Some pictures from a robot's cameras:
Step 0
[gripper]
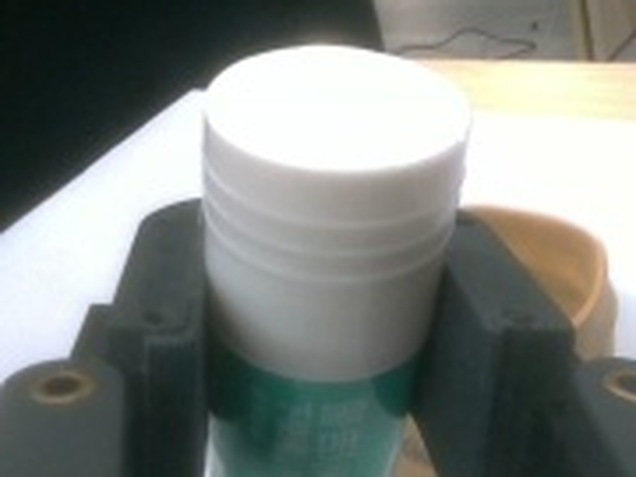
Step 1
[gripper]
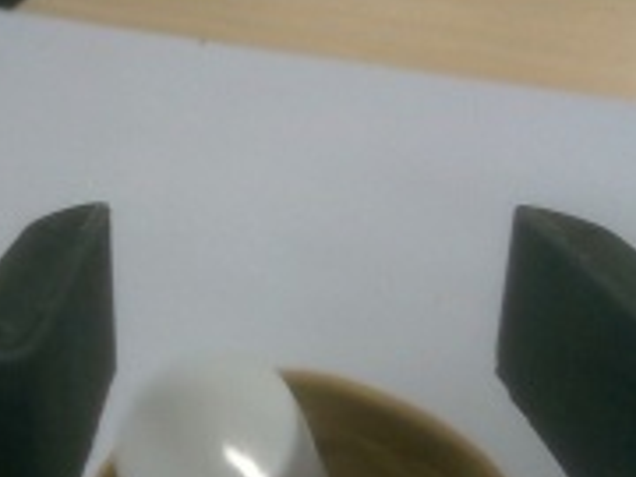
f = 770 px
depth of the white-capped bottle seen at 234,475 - 10 cm.
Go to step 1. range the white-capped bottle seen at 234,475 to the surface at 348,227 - 17 cm.
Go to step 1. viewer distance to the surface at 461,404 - 22 cm.
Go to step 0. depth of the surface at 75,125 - 111 cm.
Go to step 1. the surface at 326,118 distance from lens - 31 cm.
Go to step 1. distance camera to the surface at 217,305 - 26 cm.
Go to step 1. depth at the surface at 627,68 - 32 cm.
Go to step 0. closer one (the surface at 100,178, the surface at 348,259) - The surface at 348,259.
